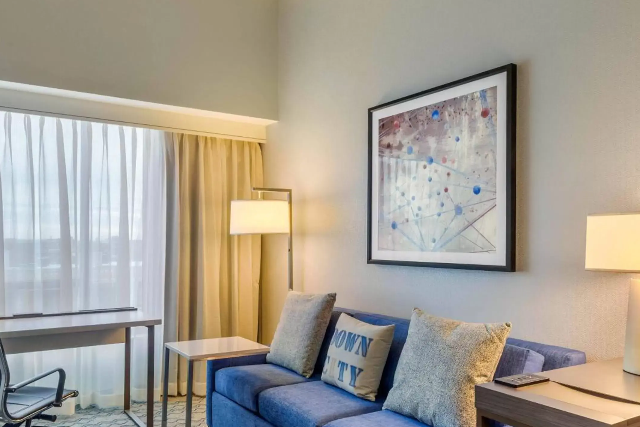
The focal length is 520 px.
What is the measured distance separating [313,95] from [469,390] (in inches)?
100

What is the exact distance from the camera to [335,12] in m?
3.75

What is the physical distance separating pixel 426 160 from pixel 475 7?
2.62 feet

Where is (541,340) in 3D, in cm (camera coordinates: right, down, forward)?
(100, 58, 245)

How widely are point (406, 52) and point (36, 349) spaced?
2.78m

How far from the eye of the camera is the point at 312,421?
90.3 inches

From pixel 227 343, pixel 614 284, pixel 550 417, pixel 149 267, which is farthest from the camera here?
pixel 149 267

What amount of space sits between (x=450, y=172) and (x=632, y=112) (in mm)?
853

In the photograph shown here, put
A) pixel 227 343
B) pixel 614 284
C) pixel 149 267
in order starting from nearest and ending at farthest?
1. pixel 614 284
2. pixel 227 343
3. pixel 149 267

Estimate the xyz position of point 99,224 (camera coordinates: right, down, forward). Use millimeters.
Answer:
(-1668, 79, 3786)

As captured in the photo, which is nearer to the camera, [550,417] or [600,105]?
[550,417]

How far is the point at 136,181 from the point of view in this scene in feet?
13.0

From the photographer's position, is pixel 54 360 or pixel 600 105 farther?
pixel 54 360

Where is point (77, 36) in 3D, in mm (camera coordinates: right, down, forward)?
(-1633, -1191, 3424)

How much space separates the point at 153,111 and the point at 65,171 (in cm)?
81

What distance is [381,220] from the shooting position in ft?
10.7

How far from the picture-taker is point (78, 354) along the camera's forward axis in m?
3.65

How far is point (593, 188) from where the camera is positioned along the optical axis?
90.9 inches

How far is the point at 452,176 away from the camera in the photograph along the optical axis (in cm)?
283

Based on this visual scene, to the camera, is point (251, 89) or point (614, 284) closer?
point (614, 284)

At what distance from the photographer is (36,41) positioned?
3.26m

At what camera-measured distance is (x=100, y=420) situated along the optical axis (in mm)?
3423

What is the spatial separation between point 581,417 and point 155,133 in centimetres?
350
